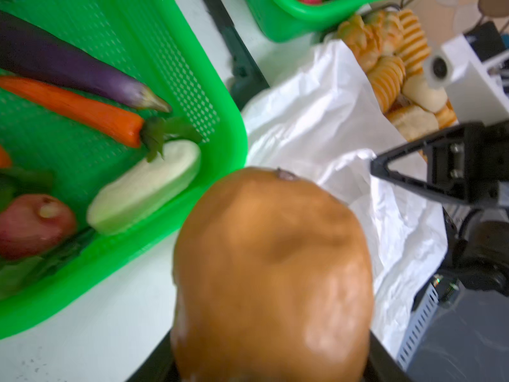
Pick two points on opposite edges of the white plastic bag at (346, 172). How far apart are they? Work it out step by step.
Physical size ≈ 28.0 cm
Endpoints: (279, 82), (427, 279)
Size in the image = sqrt((427 - 279)^2 + (279 - 82)^2) = 246 px
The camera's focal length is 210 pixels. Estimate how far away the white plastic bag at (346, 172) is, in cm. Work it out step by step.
Depth = focal length * physical size / size in the image = 210 * 28.0 / 246 = 23.9 cm
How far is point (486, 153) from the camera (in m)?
0.169
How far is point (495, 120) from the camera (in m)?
0.182
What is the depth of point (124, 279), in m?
0.244
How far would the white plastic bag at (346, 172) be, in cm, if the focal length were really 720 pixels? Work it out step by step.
Depth = focal length * physical size / size in the image = 720 * 28.0 / 246 = 82.0 cm
